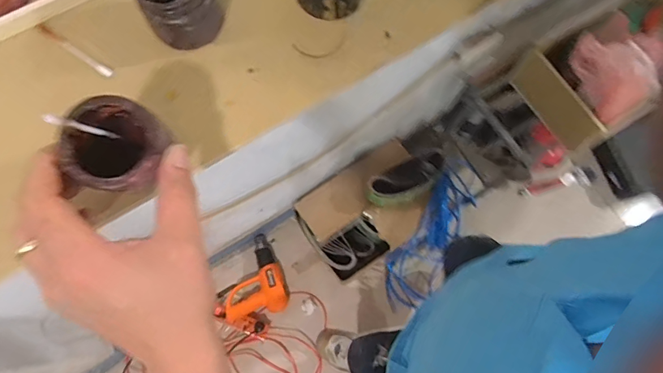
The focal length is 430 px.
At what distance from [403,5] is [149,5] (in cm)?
20.1

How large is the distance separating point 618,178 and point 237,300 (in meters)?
1.406

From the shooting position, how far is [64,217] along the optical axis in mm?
234

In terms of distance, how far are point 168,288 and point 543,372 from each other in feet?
0.696

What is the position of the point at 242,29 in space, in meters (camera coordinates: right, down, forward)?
(-0.073, -0.129, 0.355)

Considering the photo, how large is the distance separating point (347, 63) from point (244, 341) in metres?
1.274

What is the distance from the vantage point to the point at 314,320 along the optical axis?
1457 mm

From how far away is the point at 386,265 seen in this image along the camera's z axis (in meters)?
1.503

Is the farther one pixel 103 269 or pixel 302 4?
pixel 302 4

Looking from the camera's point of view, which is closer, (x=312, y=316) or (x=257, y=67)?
(x=257, y=67)

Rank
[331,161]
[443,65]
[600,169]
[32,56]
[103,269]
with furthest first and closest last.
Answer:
[600,169], [331,161], [443,65], [32,56], [103,269]

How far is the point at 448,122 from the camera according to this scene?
152.5cm

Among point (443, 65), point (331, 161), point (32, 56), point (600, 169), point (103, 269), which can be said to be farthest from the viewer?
point (600, 169)

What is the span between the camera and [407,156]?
4.784ft

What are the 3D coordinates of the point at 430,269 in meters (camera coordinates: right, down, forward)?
(0.344, 0.289, 1.500)

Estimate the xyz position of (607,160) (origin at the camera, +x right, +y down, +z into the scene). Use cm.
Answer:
(98.1, -9.3, 153.6)

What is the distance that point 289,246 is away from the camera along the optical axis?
1538mm

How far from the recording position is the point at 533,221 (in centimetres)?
159.7

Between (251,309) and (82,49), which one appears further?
(251,309)

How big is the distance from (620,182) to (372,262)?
3.064ft

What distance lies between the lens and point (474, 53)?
1.202 metres

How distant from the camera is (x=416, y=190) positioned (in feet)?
4.398

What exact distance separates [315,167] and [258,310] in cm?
51.5
